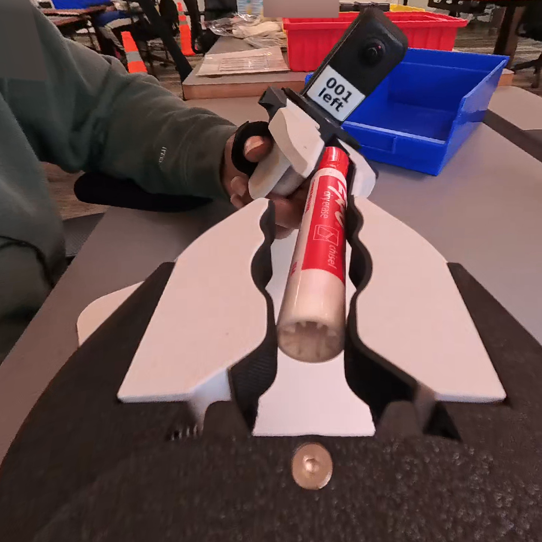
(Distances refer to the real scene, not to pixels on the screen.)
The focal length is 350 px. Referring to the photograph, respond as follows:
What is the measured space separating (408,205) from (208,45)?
118.41 inches

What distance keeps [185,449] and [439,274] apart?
0.223ft

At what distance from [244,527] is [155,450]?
0.057ft

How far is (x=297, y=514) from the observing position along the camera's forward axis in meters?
0.050

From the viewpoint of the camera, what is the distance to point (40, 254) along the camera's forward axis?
31.7 cm

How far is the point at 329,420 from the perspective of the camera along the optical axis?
211 millimetres

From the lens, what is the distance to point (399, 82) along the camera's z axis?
0.596m

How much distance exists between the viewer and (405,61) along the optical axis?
0.572 metres

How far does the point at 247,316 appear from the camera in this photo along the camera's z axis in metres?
0.081

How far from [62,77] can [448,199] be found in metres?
0.428

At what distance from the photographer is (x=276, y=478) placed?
0.053 m

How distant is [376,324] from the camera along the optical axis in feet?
0.250

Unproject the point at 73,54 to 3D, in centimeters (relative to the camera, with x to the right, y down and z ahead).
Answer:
(-20.0, -22.7, 35.5)

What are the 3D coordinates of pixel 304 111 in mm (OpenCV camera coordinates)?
(24, -107, 214)

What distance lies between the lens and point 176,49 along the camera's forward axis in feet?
2.850

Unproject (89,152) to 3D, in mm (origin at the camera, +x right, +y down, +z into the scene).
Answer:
(-199, -138, 401)
